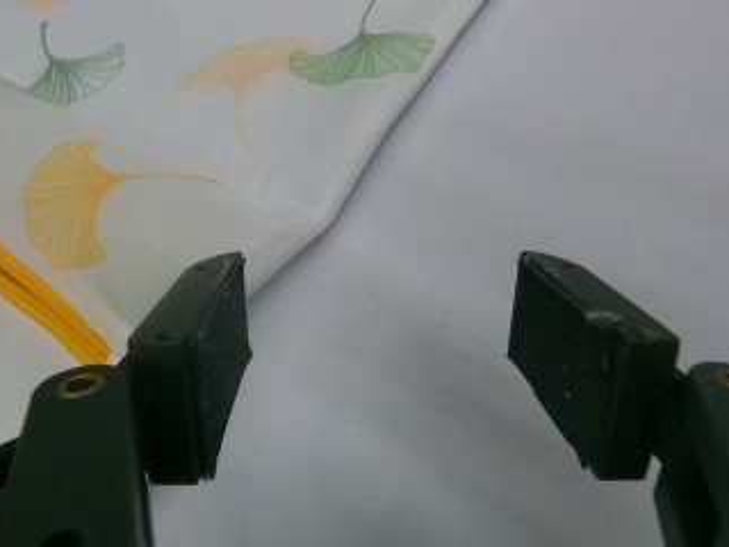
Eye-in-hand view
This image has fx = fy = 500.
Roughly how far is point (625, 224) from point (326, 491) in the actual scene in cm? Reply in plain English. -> Just about 11.2 centimetres.
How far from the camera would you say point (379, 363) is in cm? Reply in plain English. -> I'd say 13.7 centimetres.
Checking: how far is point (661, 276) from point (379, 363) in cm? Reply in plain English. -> Approximately 8.1 centimetres.
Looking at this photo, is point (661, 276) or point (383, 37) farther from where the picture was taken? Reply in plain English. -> Farther: point (383, 37)
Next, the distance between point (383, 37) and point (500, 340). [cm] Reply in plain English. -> About 12.9 centimetres apart.
